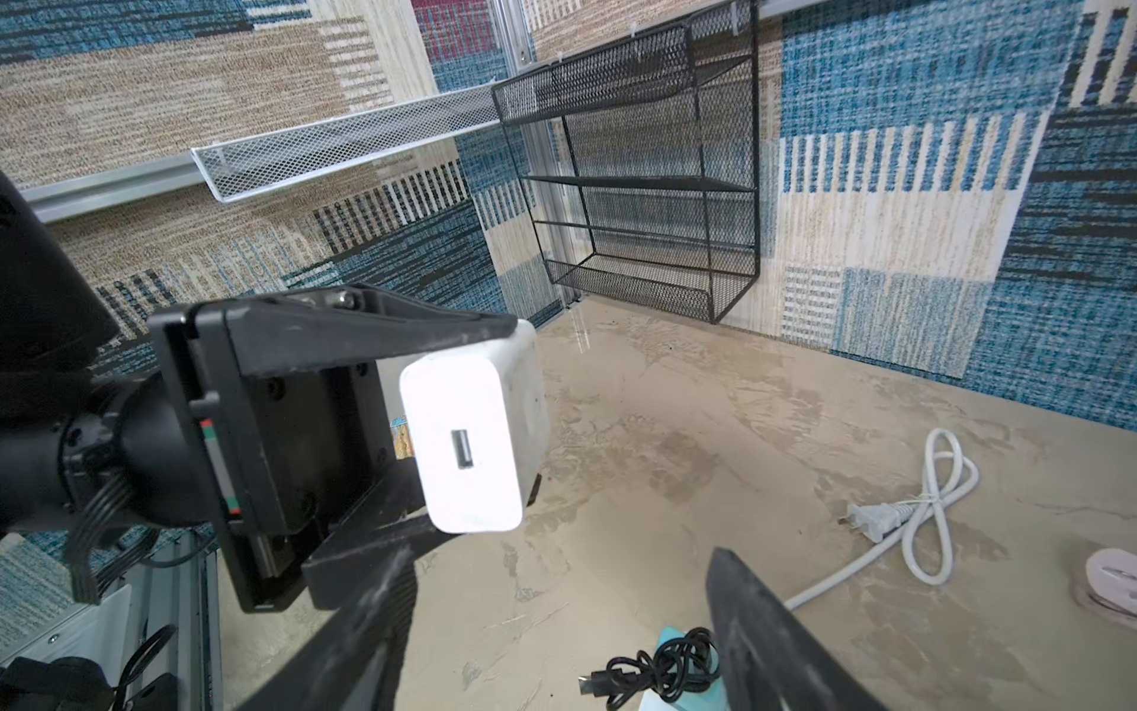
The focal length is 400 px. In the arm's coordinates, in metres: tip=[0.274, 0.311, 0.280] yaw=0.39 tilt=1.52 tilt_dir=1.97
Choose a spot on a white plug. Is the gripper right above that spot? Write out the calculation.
White plug: pixel (480, 468)
Where the gripper would land: below the picture
Offset right in the picture ≈ -0.023 m
Offset up in the picture ≈ 0.032 m
Picture right, in the arm's axes = (cos(yaw), sin(yaw)) = (cos(0.39), sin(0.39)) = (0.925, 0.380)
Picture up, in the arm's axes = (-sin(yaw), cos(yaw)) = (-0.380, 0.925)
Move = offset right × picture right + offset up × picture up = -0.023 × (0.925, 0.380) + 0.032 × (-0.380, 0.925) = (-0.033, 0.021) m
New position = tip + move = (0.274, 0.311) + (-0.033, 0.021) = (0.241, 0.332) m
Length of the move = √((-0.033)² + 0.021²) = 0.039 m
Lined up (within 0.02 m)? 0.039 ≥ 0.02, so no
